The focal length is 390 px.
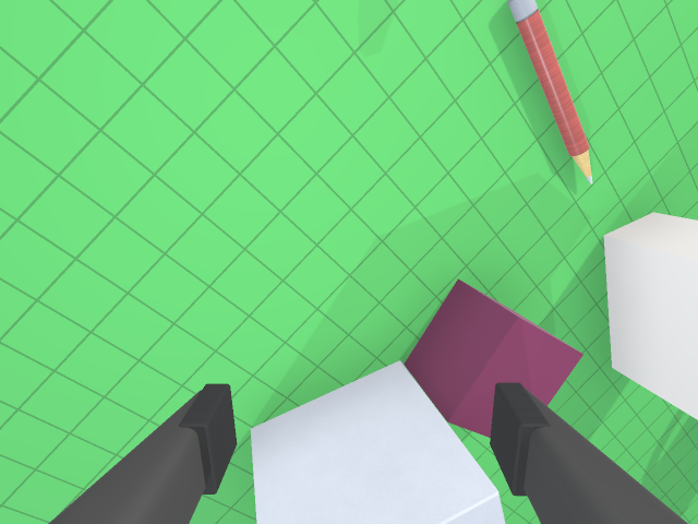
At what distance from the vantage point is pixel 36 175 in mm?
161

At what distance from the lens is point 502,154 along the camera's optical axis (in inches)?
8.62

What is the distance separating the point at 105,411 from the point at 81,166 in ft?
0.40

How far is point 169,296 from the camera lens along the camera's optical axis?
191 mm

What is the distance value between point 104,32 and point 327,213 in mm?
118

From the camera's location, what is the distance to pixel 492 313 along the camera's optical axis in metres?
0.20

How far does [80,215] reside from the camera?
0.17 m

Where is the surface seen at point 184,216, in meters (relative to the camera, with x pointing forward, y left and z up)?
(0.182, 0.077, 0.021)

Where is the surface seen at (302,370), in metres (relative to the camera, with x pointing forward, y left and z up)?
(0.225, 0.027, -0.063)

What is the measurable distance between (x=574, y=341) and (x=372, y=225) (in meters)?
0.18

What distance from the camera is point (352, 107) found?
18.8 centimetres

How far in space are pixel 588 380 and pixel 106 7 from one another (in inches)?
14.53

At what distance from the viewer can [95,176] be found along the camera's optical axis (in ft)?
0.55

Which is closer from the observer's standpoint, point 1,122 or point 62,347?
point 1,122

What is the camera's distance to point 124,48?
0.16m

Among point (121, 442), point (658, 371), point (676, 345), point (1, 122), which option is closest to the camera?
point (1, 122)

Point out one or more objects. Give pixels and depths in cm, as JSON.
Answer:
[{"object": "block", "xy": [484, 357], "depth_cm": 19.3}, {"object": "box", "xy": [369, 461], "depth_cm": 18.3}, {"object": "pen", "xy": [552, 81], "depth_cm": 20.3}]

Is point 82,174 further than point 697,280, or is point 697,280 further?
point 697,280
